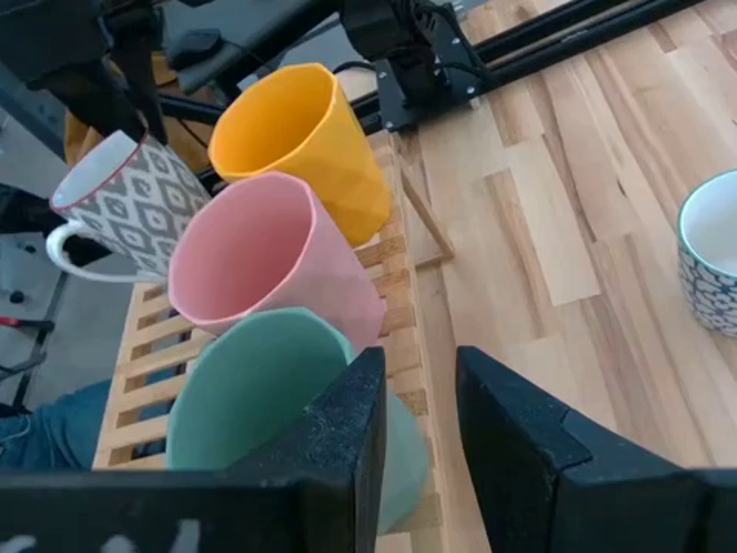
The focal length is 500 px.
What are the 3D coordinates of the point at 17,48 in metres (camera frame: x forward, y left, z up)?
(0.266, 0.187, 0.122)

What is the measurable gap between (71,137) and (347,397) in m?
1.383

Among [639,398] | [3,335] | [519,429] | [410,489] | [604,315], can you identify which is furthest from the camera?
[3,335]

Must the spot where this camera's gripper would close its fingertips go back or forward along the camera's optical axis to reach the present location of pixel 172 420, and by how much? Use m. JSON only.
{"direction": "forward", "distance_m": 0.100}

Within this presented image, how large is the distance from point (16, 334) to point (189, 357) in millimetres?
2432

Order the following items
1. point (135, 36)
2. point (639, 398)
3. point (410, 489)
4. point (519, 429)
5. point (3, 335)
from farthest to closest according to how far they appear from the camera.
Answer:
point (3, 335) → point (639, 398) → point (135, 36) → point (410, 489) → point (519, 429)

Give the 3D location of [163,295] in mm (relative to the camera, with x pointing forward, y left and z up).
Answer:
(421, 172, -16)

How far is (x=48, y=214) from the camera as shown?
74.1 centimetres

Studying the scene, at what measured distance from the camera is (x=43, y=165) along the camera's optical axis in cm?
253.2

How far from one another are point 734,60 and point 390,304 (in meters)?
0.445

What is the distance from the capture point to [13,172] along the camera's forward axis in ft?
8.668

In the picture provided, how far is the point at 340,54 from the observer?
0.832 m

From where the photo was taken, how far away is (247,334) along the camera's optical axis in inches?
8.57

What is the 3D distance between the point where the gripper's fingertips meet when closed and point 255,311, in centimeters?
12.5

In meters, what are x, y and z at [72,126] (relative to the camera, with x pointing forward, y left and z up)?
(1.216, 0.720, 0.365)

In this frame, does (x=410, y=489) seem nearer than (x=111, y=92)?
Yes

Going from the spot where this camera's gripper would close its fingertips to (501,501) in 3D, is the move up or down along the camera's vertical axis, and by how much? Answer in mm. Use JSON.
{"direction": "down", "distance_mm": 17}

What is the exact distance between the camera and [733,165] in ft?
1.392

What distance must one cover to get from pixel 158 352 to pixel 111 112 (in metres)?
0.174

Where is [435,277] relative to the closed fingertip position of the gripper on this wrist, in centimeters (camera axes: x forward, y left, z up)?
(39.8, -5.6, 1.8)

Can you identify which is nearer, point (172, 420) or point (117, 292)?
point (172, 420)

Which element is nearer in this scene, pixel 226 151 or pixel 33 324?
pixel 226 151

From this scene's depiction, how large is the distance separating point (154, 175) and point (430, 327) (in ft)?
0.911

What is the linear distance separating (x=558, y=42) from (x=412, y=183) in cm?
30.8

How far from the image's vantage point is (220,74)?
0.855 metres

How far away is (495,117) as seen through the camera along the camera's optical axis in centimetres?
58.2

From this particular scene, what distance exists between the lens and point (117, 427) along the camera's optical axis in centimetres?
36.1
